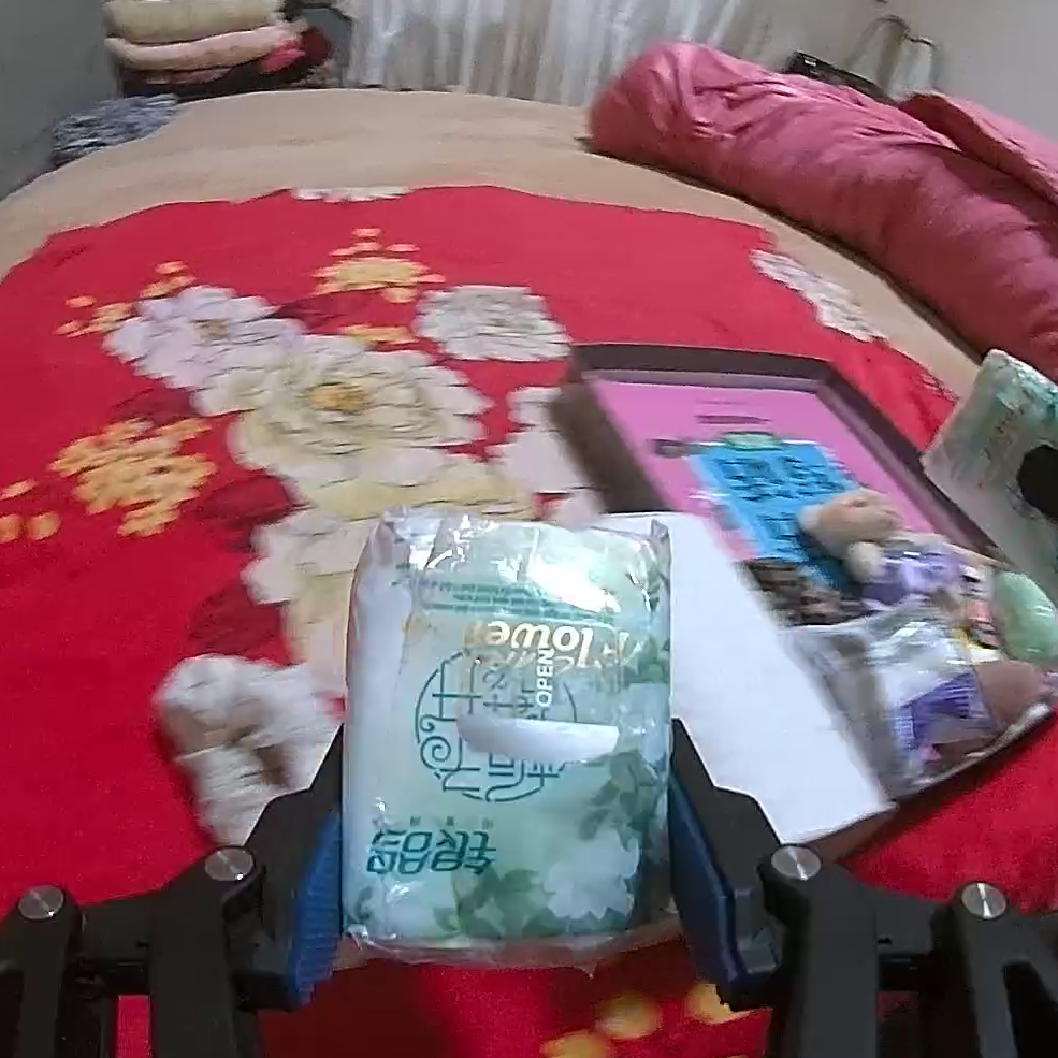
estimated 3D distance, the crimson quilt at <951, 214> to the green-and-white tissue pack at <511, 729> - 94 centimeters
grip width for the green-and-white tissue pack at <511, 729> - 5 centimeters
farthest of the green-and-white tissue pack at <511, 729> and the pale plush toy at <231, 729> - the pale plush toy
